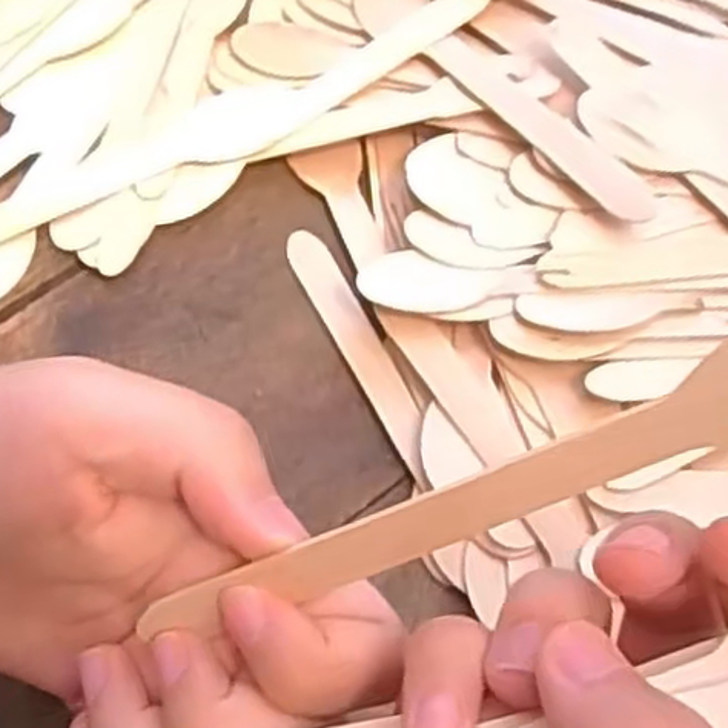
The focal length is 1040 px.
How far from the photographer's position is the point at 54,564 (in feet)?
0.68

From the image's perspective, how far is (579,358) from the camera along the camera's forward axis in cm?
35.9

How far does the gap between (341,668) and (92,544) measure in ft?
0.18

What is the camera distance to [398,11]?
0.43 meters

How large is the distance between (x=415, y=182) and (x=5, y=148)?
156 millimetres

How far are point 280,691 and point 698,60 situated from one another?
311mm

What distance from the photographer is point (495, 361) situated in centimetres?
36.3

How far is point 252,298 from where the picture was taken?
1.273 ft

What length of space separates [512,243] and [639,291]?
4.5 centimetres

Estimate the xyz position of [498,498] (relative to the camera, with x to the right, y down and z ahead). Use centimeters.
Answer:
(2.3, 2.3, 17.9)

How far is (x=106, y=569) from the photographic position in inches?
8.11

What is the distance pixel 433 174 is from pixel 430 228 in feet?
0.08

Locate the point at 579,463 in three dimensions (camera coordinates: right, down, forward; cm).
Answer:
(3.5, 1.7, 17.5)

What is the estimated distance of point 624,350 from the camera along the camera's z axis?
1.177 feet

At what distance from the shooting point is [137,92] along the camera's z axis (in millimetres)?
416

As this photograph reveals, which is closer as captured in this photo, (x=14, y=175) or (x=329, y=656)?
(x=329, y=656)

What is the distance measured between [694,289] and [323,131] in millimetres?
145

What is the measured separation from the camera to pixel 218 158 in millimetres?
401

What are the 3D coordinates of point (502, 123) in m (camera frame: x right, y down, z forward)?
(0.048, -0.083, 0.401)

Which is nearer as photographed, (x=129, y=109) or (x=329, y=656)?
(x=329, y=656)
